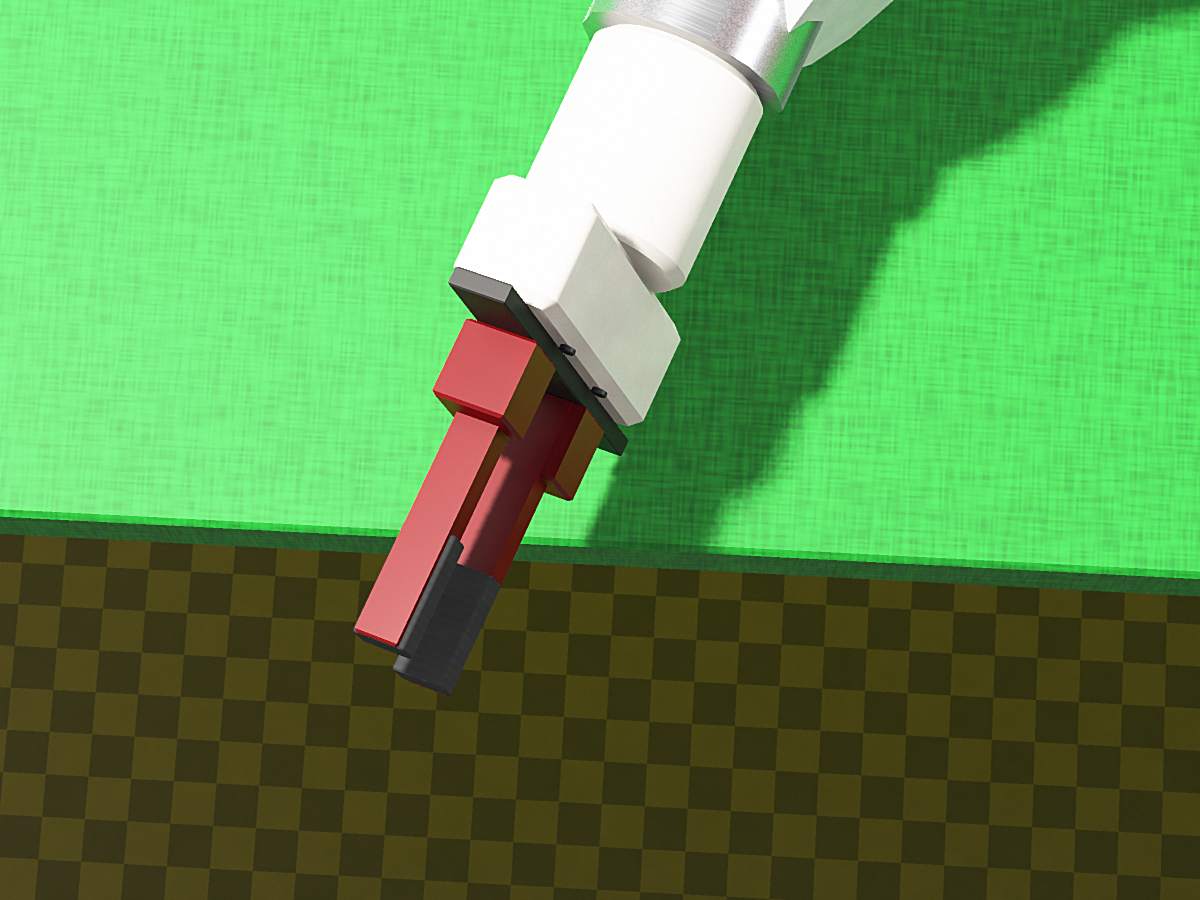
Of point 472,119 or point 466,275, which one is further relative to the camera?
point 472,119

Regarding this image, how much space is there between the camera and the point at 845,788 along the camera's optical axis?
7.241ft

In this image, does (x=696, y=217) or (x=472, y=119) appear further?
(x=472, y=119)

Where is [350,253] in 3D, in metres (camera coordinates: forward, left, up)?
(1.311, 0.079, 0.062)

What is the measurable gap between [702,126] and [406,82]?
0.155 metres

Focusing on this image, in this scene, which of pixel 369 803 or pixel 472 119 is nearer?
pixel 472 119

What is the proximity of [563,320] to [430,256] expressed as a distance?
0.485 ft

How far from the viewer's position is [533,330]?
1.171 m

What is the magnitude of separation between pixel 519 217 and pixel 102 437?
19.6cm

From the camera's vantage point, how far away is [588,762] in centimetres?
221.2

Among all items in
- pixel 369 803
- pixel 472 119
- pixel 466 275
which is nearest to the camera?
pixel 466 275

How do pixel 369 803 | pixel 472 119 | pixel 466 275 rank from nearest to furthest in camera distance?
1. pixel 466 275
2. pixel 472 119
3. pixel 369 803

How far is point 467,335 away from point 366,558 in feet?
3.514

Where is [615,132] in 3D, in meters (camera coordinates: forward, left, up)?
(1.196, -0.004, 0.092)

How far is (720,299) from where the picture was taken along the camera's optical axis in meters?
1.306

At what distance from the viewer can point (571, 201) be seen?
116.6cm

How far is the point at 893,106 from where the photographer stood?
1.320 meters

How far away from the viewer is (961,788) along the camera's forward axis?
7.238 ft

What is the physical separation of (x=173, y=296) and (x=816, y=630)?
0.964 meters

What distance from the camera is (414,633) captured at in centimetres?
116.6

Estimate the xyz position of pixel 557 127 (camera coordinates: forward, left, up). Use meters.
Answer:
(1.210, 0.012, 0.094)

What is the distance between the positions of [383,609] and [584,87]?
166mm

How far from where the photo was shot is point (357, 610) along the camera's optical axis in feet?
7.328
